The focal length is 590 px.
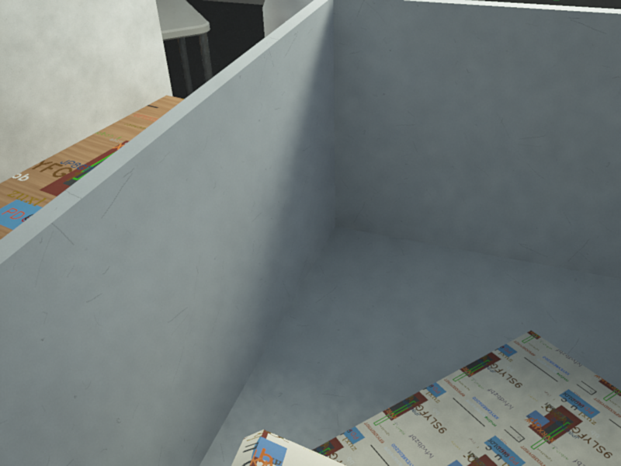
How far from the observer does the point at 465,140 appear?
47.9 centimetres

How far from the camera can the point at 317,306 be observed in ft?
1.591

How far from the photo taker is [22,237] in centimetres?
20.2

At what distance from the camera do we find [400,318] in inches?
18.54

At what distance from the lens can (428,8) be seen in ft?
1.414

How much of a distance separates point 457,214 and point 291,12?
23.4 centimetres

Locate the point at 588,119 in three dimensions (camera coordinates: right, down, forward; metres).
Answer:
(0.207, -0.084, 0.436)

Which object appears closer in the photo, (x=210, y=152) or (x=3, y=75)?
(x=210, y=152)

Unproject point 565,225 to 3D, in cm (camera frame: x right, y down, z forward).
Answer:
(21.4, -0.6, 49.1)

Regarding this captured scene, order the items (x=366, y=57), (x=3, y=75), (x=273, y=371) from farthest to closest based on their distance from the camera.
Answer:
(x=3, y=75) → (x=366, y=57) → (x=273, y=371)

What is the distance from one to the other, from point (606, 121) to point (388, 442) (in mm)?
283

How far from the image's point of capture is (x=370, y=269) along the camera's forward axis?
1.709ft

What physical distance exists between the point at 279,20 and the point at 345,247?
21.5cm

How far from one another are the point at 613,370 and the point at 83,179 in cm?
38.1

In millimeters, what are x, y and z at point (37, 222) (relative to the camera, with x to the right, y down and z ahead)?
(-98, -4, 209)

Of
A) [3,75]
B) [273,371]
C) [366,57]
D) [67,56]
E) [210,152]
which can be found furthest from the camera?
[67,56]

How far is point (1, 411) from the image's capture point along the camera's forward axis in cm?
20.2

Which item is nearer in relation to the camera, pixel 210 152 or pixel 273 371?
pixel 210 152

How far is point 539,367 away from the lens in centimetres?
38.4

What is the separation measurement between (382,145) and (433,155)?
0.045m

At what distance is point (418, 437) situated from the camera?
343 mm

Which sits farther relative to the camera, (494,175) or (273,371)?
(494,175)

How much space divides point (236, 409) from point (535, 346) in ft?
0.688
